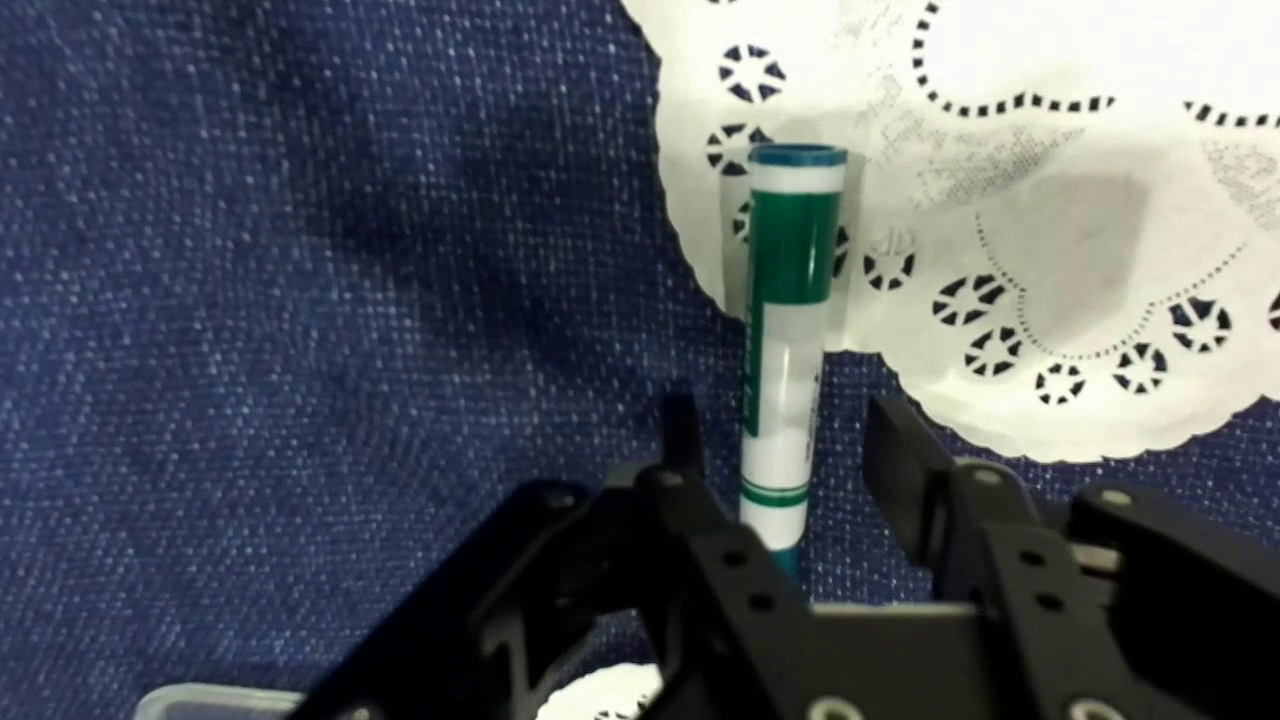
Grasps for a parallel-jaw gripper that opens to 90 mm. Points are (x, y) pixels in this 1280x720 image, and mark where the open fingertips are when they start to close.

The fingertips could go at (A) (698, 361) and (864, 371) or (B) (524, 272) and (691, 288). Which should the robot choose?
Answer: A

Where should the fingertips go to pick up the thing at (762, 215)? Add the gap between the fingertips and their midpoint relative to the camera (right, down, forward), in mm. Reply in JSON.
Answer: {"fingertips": [[698, 371], [863, 376]], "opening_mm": 39, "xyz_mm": [32, 3, 176]}

